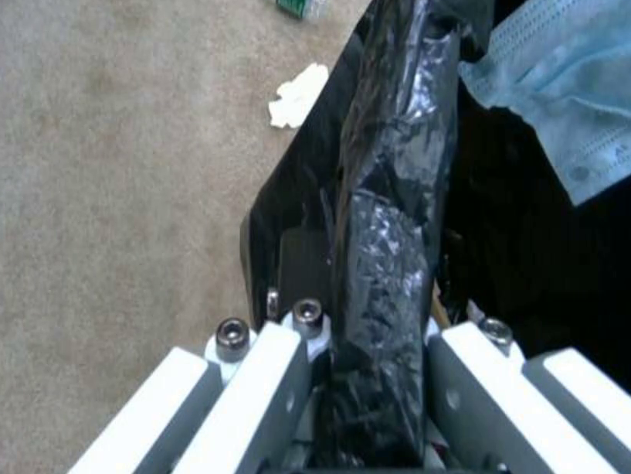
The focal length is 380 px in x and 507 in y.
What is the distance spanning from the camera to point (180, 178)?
0.53 meters

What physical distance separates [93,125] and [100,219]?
109mm

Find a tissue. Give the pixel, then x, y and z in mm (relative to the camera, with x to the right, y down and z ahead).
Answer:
(297, 93), at (-29, -178, 618)

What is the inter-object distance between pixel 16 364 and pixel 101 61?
332 millimetres

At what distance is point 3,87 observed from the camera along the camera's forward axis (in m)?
0.49

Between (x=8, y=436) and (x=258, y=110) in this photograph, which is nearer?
(x=8, y=436)

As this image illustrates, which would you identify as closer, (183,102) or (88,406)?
(88,406)

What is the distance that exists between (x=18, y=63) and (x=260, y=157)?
353 mm

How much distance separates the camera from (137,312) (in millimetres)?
469

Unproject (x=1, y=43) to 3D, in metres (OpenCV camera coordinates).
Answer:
(-0.443, -0.204, 0.508)

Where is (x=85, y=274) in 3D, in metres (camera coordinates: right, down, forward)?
(-0.288, 0.035, 0.462)

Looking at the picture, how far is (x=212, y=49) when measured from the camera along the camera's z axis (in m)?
0.61

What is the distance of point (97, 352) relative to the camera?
44.3cm

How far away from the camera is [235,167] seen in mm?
564

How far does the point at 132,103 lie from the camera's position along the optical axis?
542 millimetres

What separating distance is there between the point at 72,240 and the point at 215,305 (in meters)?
0.19

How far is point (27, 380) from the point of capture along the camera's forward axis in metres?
0.41

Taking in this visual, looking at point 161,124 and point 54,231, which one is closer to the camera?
point 54,231
